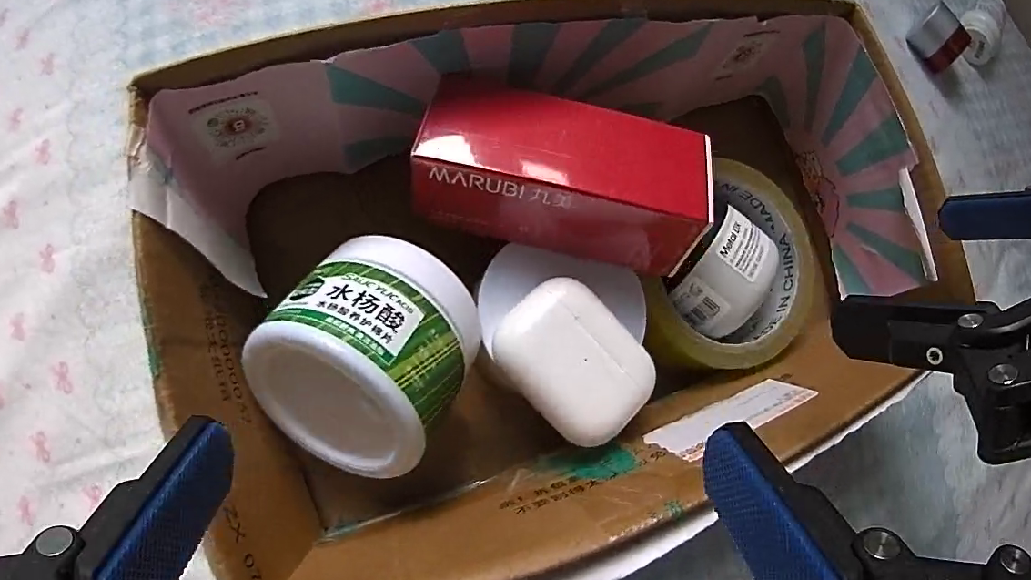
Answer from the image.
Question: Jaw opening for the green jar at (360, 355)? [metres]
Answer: That'd be about 0.063 metres.

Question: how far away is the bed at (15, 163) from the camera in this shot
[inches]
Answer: About 9.1 inches.

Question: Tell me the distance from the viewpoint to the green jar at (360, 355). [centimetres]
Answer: 15.6 centimetres.

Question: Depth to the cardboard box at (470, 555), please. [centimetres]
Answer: Its depth is about 15.1 centimetres.

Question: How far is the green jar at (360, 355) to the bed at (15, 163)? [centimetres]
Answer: About 24.6 centimetres, straight-line.

